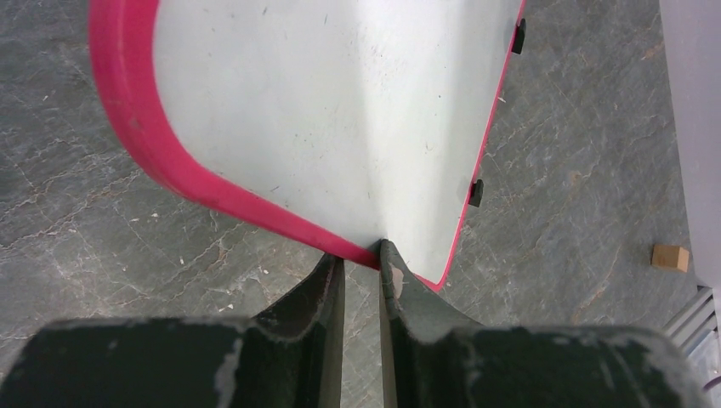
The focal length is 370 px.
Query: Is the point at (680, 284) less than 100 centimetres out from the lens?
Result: Yes.
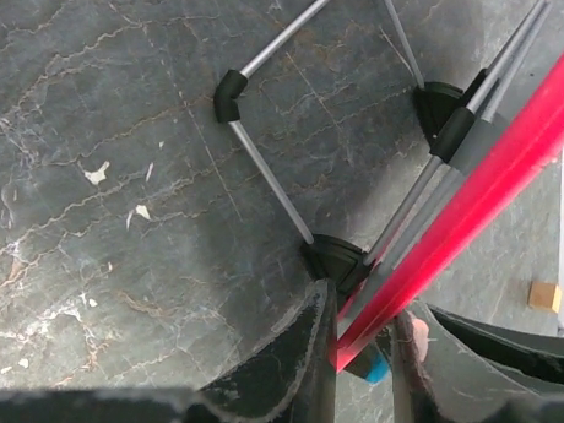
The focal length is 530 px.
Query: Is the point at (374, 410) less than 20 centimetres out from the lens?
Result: No.
